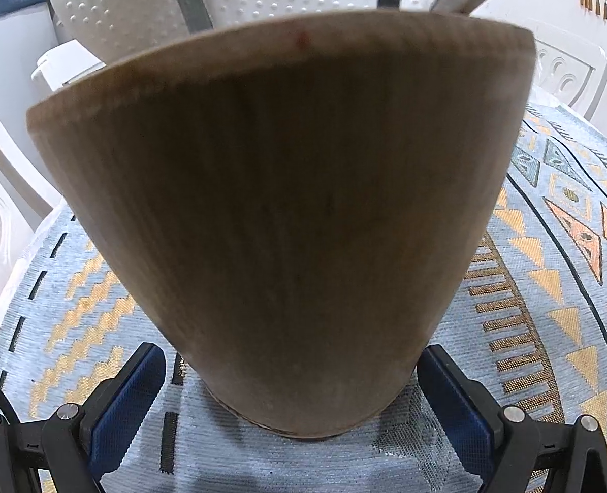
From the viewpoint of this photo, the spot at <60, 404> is 10.6 centimeters away.
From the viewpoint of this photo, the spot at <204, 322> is 5.9 centimeters away.
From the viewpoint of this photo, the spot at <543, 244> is 16.0 centimeters away.
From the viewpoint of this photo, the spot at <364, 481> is 8.8 centimeters away.
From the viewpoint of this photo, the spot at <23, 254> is 19.4 centimeters away.
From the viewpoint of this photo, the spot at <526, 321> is 12.5 centimeters away.
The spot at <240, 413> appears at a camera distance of 9.7 centimeters.
